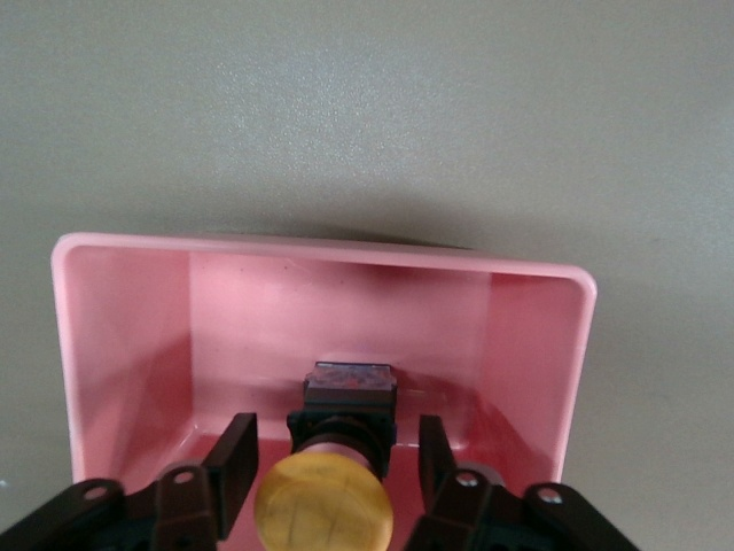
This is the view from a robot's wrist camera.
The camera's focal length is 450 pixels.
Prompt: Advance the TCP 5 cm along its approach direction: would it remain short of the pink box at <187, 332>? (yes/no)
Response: No.

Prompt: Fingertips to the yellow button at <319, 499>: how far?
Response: 4.8 cm.

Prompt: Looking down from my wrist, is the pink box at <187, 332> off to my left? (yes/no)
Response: Yes.

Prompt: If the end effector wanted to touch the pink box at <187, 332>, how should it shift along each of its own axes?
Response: 6.6 cm to the left / 3.4 cm up / 2.7 cm forward.

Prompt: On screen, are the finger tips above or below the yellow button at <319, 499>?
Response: Above.

